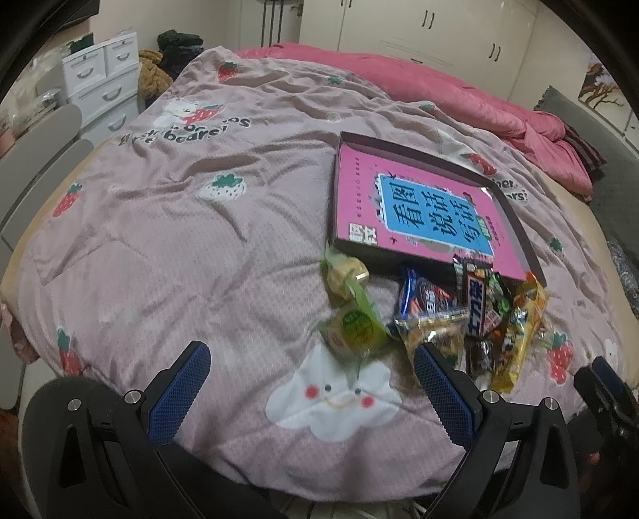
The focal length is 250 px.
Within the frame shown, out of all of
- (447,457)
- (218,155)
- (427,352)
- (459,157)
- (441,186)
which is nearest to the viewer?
(427,352)

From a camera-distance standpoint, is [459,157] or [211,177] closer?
[211,177]

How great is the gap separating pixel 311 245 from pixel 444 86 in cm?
86.1

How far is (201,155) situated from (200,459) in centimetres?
34.0

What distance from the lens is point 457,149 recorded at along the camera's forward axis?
404mm

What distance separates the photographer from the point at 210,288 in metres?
0.196

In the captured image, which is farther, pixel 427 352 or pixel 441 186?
pixel 441 186

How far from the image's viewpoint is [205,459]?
12.8 centimetres

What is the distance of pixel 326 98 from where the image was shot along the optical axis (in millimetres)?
423

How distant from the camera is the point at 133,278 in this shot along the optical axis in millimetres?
182

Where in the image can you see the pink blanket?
[159,248]

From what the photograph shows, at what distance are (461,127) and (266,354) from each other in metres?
0.685

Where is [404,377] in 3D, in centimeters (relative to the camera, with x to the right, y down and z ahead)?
(7.3, 8.4, 17.7)

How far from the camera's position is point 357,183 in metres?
0.300

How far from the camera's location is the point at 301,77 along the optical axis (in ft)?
1.548

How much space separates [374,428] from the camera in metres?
0.157

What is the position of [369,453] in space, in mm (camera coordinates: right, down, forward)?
(42, 136, 147)

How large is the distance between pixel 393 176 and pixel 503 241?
0.199m
